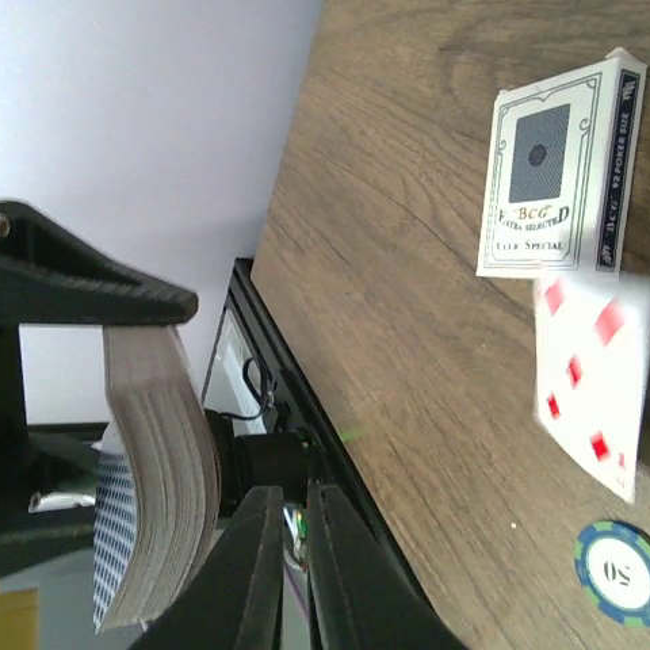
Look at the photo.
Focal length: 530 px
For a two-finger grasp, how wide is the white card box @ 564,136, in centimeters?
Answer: 6.5
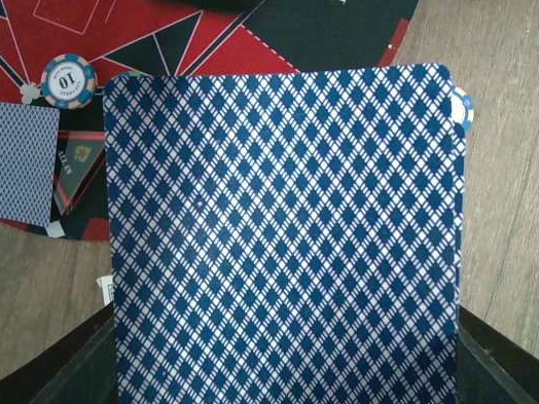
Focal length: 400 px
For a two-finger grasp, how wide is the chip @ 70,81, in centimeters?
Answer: 4.1
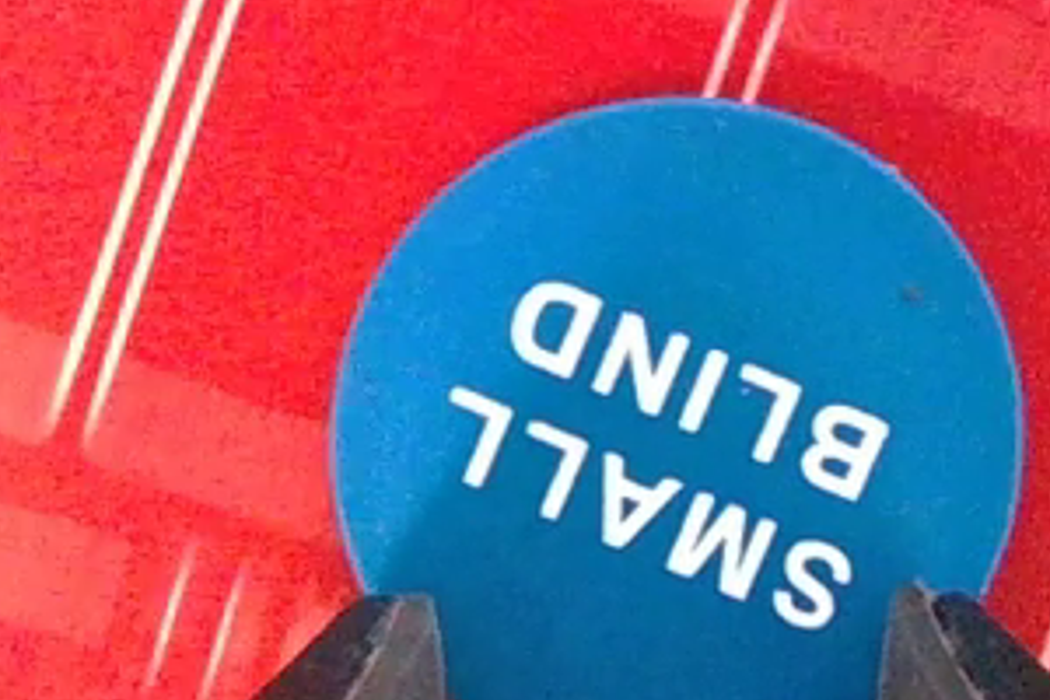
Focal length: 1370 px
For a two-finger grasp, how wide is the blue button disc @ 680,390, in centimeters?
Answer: 4.1
